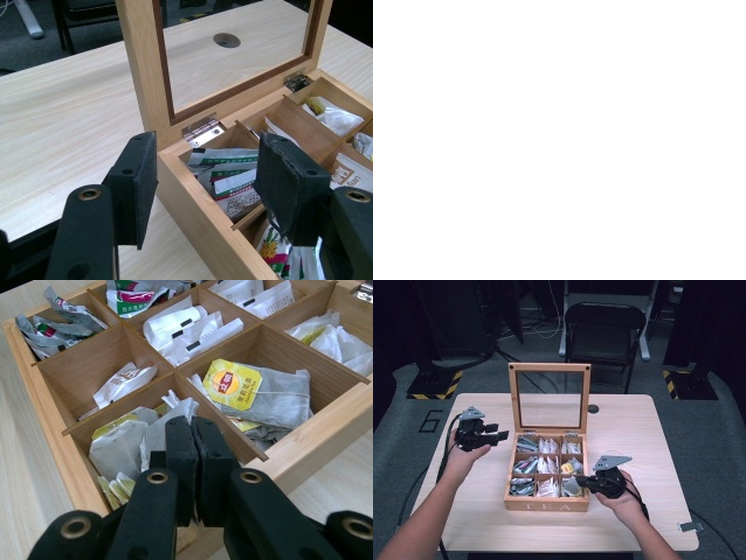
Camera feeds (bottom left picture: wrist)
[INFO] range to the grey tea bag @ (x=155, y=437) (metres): 0.15
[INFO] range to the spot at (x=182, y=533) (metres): 0.08
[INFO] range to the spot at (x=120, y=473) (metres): 0.13
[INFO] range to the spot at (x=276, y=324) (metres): 0.18
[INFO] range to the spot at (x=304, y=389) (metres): 0.15
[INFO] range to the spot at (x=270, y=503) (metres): 0.06
